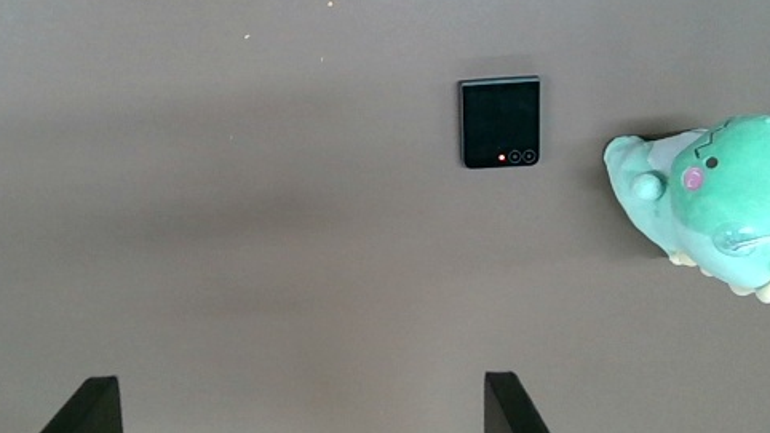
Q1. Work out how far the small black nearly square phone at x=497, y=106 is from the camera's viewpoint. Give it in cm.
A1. 57.3 cm

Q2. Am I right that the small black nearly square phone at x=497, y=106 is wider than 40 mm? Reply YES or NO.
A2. YES

